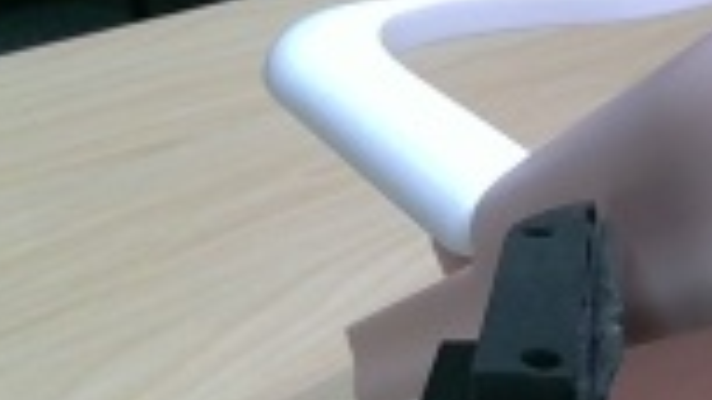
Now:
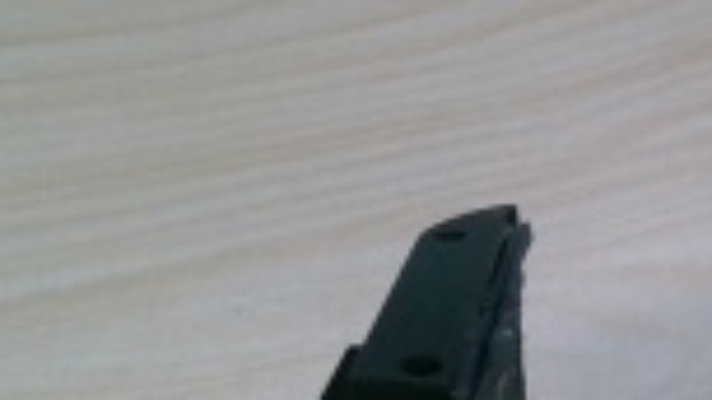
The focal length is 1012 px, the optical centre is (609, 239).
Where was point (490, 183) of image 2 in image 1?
out of view
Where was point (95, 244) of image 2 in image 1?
out of view
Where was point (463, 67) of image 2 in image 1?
out of view
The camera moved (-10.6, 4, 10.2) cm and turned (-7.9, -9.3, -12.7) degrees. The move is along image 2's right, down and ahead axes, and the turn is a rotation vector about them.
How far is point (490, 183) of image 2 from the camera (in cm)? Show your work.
Same point in image 1: out of view, so can't triangulate
Depth ≈ 23.8 cm
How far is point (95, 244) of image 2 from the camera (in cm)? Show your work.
Same point in image 1: out of view, so can't triangulate
Depth ≈ 21.0 cm
